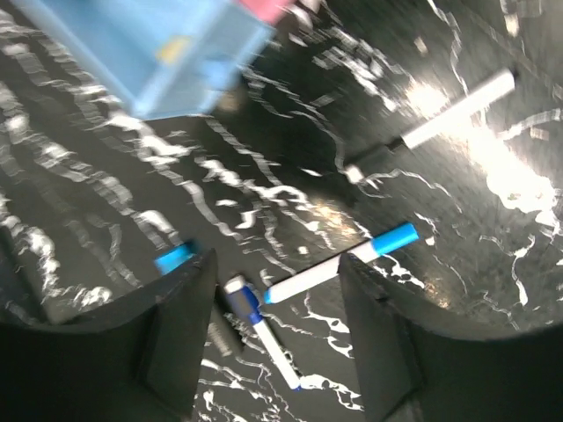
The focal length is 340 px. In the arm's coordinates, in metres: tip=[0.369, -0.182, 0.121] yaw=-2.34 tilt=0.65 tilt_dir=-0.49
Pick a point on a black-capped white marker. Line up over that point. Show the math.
Black-capped white marker: pixel (450, 111)
Spot straight below the gripper: (309, 206)
Error right in the picture ≈ 0.086 m
Error up in the picture ≈ 0.066 m
Picture right, in the arm's axes = (cos(yaw), sin(yaw)) = (cos(-2.34), sin(-2.34)) = (-0.696, -0.718)
Picture up, in the arm's axes = (-sin(yaw), cos(yaw)) = (0.718, -0.696)
Move = error right × picture right + error up × picture up = 0.086 × (-0.696, -0.718) + 0.066 × (0.718, -0.696) = (-0.012, -0.108) m
Goal = tip + move = (0.369, -0.182) + (-0.012, -0.108) = (0.357, -0.290) m
Distance to move = √((-0.012)² + (-0.108)²) = 0.109 m
Lined up to begin with (within 0.02 m)? 0.109 ≥ 0.02, so no
